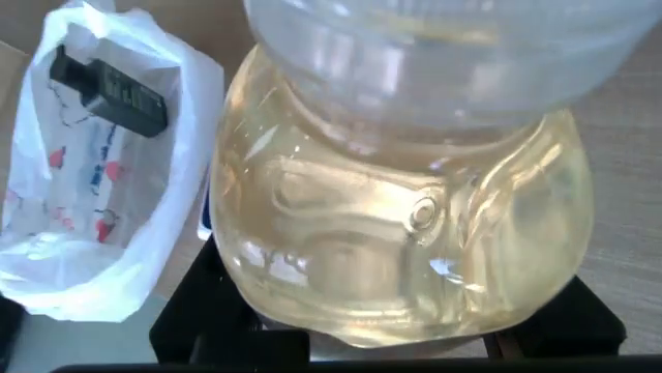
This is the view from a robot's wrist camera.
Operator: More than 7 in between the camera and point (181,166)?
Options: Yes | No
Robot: Yes
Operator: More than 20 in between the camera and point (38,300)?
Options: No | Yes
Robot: No
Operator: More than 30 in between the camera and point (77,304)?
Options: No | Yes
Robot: No
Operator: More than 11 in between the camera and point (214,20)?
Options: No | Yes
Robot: Yes
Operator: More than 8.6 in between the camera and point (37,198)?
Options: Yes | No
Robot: Yes
